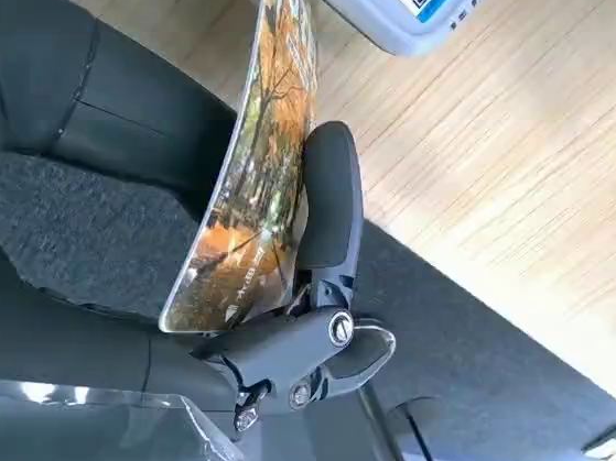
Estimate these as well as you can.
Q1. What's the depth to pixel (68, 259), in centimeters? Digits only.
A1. 105.3

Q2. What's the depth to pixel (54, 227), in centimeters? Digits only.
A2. 99.2

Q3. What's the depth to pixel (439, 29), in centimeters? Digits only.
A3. 12.8

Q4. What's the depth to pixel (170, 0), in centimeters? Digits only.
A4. 13.0

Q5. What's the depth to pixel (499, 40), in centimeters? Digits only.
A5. 16.6

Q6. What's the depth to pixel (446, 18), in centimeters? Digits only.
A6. 12.5

